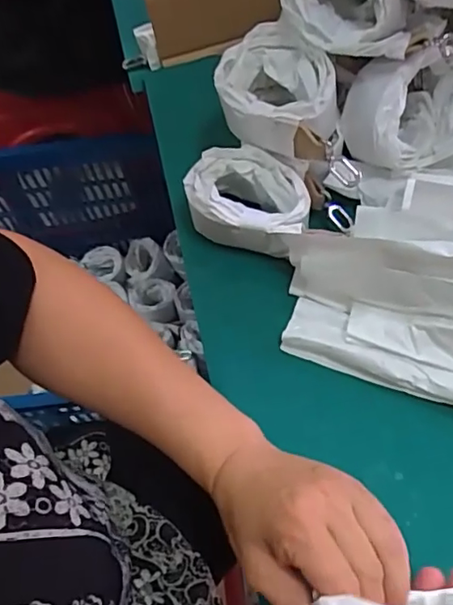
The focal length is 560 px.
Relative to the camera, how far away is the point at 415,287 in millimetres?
409

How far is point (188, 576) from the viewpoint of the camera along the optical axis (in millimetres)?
460

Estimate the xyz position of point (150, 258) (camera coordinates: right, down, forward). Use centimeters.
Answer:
(-16.4, -9.6, 127.6)

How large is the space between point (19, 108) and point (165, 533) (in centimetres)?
85.6

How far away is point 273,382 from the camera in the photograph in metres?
0.448

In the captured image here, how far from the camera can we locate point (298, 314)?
1.481 ft

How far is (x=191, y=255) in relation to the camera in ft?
1.672

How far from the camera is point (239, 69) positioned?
1.601ft

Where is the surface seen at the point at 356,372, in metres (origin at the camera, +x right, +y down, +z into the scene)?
(0.104, 0.056, 0.428)

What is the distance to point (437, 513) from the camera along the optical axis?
0.376 meters

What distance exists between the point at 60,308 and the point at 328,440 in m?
0.217

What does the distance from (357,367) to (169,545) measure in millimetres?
218

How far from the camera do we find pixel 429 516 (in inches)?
14.82

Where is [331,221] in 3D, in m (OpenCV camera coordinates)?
(0.096, -0.072, 0.492)

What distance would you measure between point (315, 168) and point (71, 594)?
14.62 inches

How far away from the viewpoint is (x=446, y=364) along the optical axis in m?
0.409

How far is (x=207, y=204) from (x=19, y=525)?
0.292m

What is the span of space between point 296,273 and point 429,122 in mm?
187
